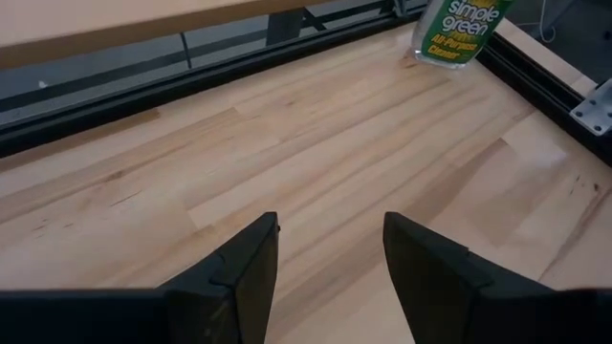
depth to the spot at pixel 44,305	0.03 metres
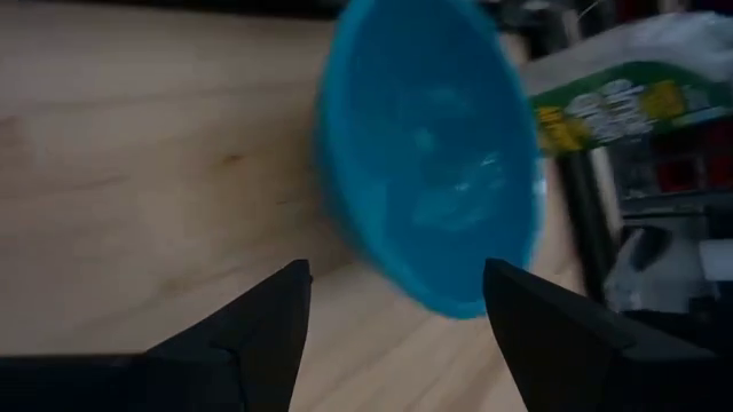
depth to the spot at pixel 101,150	0.13 metres
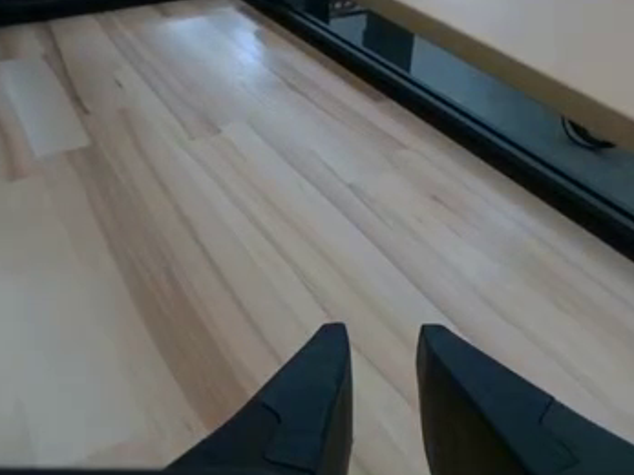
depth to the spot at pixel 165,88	0.54 metres
